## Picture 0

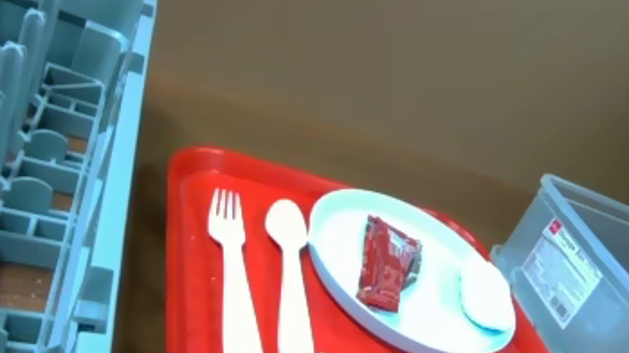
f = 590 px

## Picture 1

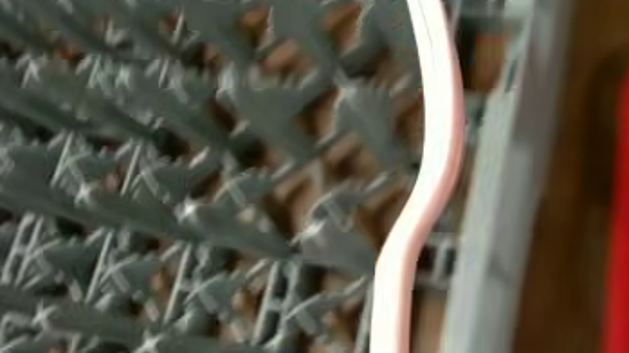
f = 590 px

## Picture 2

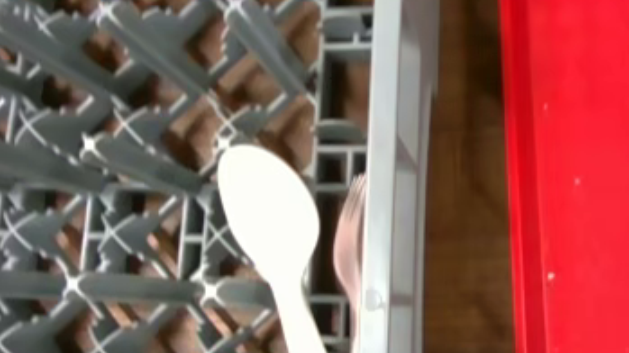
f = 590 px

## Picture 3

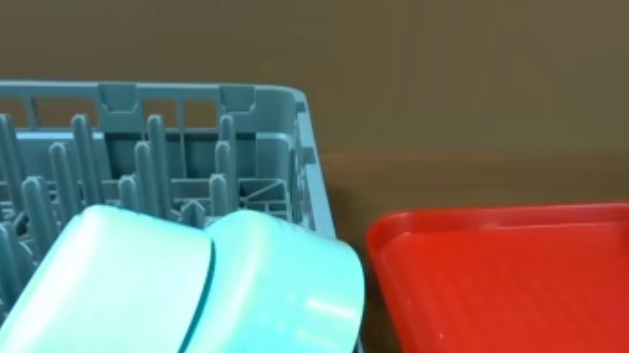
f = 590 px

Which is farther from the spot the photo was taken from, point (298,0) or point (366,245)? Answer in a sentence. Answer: Point (298,0) is further.
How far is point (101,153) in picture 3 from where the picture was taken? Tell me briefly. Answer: Depth: 47.7cm.
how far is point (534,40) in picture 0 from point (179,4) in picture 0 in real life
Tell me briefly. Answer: 38.9cm or so.
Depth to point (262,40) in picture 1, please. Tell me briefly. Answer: Roughly 35.8cm from the viewpoint.
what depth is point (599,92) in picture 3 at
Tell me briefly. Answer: About 62.9cm.
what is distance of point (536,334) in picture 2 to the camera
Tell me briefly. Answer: Maybe 24.9cm.
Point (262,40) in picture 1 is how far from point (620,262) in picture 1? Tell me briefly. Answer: Close to 23.4cm.
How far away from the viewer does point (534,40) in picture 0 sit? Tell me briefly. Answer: Maybe 66.2cm.
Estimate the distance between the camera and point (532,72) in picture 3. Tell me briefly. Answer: Depth: 61.2cm.
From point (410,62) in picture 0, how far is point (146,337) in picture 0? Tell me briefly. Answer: roughly 43.9cm
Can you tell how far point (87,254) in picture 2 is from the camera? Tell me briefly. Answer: Around 30.2cm.
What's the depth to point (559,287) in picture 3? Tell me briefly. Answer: Somewhere near 41.0cm.
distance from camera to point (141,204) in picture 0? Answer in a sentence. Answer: It's about 40.6cm away.
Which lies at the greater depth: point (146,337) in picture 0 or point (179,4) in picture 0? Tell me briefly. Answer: Point (179,4) in picture 0, by depth.
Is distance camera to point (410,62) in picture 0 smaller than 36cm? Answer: No.
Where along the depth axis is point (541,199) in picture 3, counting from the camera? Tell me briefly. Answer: 54.1cm.
